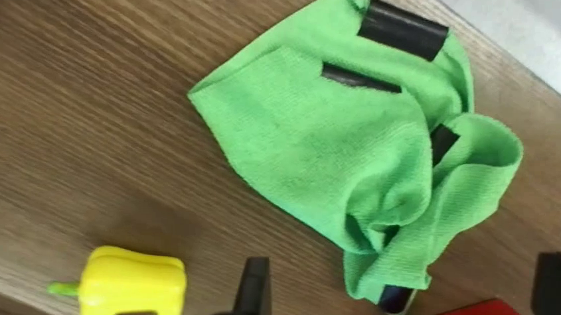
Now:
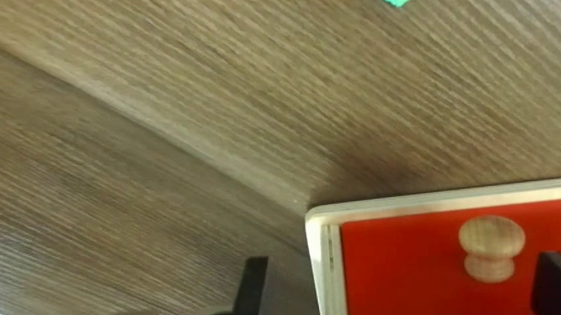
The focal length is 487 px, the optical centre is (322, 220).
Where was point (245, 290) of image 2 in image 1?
on the gripper
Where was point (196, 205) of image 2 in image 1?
out of view
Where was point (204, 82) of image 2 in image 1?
out of view
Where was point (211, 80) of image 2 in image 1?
out of view
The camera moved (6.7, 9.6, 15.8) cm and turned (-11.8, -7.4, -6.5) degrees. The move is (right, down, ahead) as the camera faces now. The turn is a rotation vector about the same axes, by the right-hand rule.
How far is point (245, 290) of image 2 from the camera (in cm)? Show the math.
Match in image 1: it moves with the camera, so can't triangulate
Depth: about 13.2 cm
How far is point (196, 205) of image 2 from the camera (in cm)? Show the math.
Match in image 1: out of view, so can't triangulate
Depth: about 25.7 cm
